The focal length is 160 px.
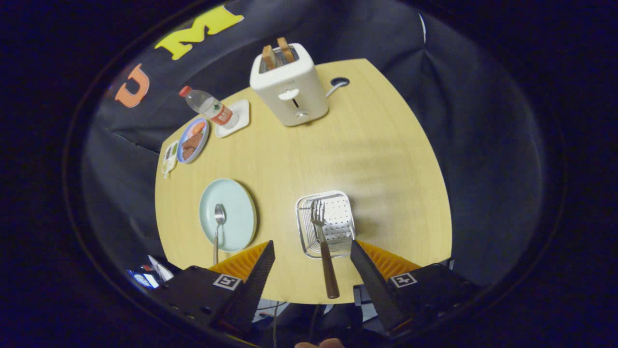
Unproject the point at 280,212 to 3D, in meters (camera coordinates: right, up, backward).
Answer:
(-0.072, -0.090, -0.325)

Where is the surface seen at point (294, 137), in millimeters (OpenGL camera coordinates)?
(-46, 111, -367)

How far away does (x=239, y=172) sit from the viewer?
1.245ft

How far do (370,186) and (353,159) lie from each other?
75 mm

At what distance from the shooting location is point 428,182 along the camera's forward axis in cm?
26.5

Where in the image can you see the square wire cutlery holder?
(303, 227)

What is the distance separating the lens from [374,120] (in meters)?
0.329

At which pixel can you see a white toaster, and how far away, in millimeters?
(288,87), 227 millimeters

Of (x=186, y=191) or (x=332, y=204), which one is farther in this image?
(x=186, y=191)

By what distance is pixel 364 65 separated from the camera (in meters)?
0.381

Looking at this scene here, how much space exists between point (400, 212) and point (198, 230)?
0.568 m

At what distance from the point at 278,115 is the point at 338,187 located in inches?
8.75

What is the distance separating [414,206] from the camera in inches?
10.27

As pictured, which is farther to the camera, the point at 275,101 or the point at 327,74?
the point at 327,74

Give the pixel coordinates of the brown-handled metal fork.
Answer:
(324, 244)

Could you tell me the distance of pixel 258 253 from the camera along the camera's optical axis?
0.356 feet

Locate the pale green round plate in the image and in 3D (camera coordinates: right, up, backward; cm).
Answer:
[236,208], at (-19.1, -8.9, -34.7)

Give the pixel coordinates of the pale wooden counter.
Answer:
[367, 159]

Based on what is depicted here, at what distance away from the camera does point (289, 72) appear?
0.202 m

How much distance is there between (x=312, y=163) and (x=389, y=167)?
0.167m

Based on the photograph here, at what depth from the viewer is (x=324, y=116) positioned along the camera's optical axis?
361mm

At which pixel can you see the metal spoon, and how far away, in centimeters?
(220, 221), 34.0 centimeters

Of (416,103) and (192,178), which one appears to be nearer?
(192,178)
